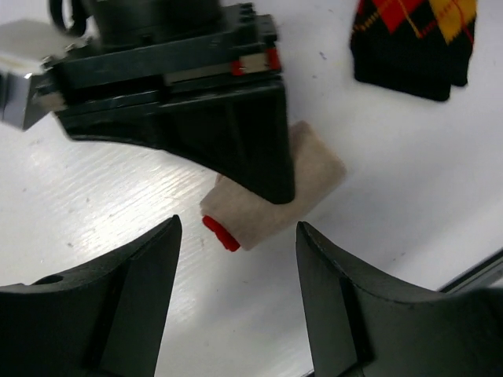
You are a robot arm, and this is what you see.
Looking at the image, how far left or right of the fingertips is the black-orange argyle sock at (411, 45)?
11.1 cm to the right.
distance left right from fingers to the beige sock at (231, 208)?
0.6 cm to the left.
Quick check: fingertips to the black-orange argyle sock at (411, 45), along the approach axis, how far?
About 12.4 cm.
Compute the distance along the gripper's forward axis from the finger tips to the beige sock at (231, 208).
About 2.7 cm.
